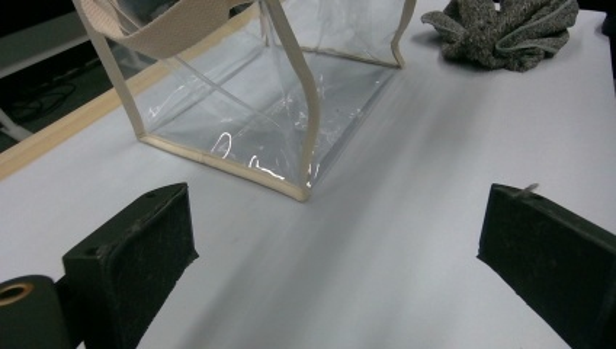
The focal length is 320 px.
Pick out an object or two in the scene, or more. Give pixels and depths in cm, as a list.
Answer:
- grey cloth (510, 29): 37.6 cm
- wooden strip (64, 134): 35.4 cm

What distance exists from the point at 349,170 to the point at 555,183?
169 millimetres

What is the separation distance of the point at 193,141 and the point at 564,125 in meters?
0.369

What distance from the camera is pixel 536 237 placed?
65mm

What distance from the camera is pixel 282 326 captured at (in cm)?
19.6

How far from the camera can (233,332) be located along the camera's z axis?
195 millimetres

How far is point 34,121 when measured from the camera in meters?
1.639

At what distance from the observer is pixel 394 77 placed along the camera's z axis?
1.260ft

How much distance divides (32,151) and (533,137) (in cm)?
51.2

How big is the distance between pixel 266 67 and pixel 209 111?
10.9cm

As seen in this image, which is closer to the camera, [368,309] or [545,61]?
[368,309]

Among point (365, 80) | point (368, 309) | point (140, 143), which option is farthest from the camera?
point (365, 80)

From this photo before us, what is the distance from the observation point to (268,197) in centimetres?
27.0

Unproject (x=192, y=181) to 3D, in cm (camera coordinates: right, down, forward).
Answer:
(-10.6, 0.6, 29.0)

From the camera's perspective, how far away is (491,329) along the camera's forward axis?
18.6 cm

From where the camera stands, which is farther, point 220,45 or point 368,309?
point 220,45

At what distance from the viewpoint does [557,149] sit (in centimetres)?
28.4

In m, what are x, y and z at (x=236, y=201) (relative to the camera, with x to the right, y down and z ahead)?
(-0.061, 0.023, 0.269)
